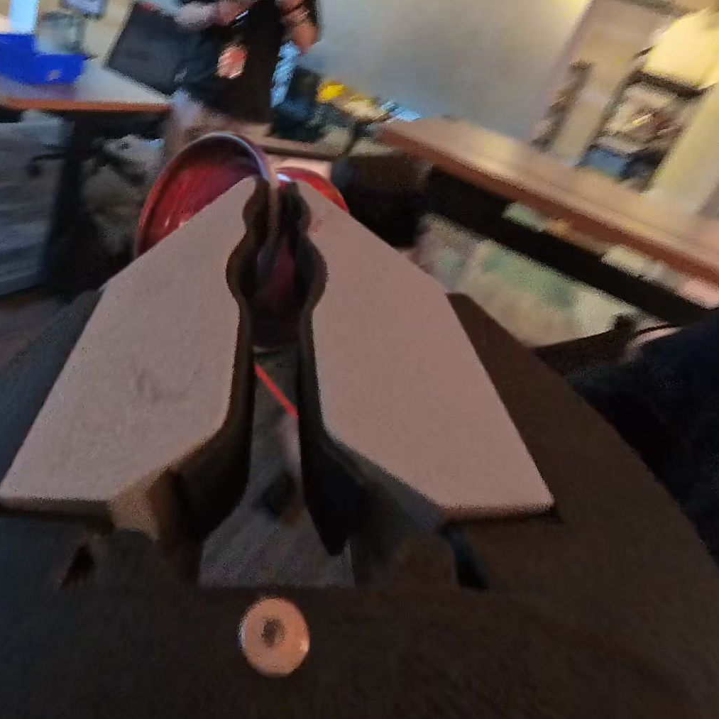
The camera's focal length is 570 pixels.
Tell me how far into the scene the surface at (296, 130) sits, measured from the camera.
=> 154.1 in.
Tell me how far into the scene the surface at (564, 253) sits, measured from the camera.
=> 44.4 in.
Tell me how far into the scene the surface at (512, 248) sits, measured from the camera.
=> 45.2 in.
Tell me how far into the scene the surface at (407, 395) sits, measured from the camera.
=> 3.2 in.
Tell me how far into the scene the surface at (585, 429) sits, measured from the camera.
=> 3.2 in.
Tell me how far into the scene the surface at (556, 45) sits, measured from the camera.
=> 110.2 in.
